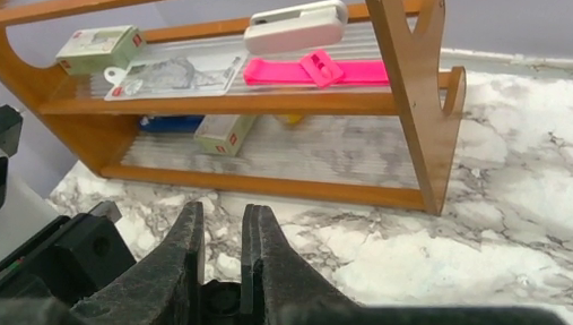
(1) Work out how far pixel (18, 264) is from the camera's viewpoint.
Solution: 17.4 centimeters
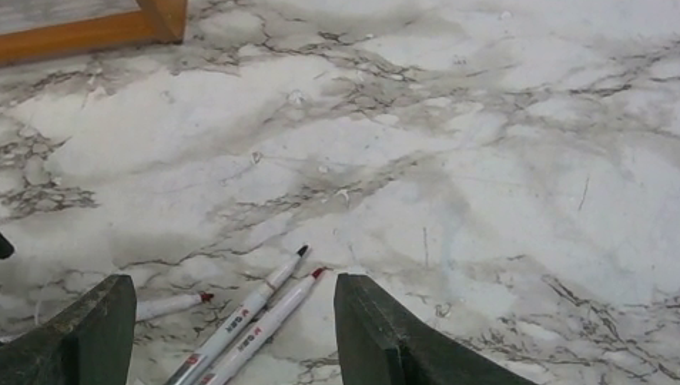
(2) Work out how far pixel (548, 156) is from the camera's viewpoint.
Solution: 34.0 centimeters
